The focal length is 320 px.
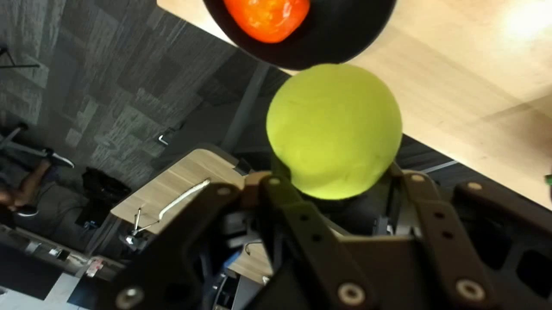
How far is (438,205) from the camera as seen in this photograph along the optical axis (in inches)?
3.89

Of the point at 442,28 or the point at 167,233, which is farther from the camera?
the point at 442,28

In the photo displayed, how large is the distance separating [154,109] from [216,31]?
1890mm

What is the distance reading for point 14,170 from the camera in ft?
12.015

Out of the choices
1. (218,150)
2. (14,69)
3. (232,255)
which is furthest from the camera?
(14,69)

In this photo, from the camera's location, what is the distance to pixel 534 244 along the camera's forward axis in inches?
3.80

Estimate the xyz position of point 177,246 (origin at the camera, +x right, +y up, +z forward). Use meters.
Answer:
(-0.028, -0.025, 0.089)

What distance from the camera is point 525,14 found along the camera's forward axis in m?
0.285

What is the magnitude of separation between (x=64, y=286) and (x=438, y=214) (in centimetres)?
485.1

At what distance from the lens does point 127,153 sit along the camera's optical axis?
277.1 centimetres

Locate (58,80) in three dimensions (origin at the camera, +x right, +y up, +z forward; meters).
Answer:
(-1.493, 0.523, 2.167)

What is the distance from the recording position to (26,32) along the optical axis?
73.51 inches

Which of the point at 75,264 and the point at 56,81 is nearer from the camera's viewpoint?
the point at 56,81

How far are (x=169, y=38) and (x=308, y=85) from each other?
165.1 cm

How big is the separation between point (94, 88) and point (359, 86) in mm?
2399

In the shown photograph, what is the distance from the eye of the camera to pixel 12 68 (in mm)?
2206

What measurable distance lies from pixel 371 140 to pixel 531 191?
0.461 m

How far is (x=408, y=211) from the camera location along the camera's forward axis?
0.105 meters

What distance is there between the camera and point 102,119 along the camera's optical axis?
242.2 centimetres

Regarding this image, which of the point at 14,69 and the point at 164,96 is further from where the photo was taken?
the point at 14,69

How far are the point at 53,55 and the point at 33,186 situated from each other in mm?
2313

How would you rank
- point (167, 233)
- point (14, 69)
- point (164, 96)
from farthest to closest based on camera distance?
point (14, 69) > point (164, 96) > point (167, 233)

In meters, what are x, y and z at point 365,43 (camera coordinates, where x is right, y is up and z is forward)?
(0.082, 0.104, 0.292)
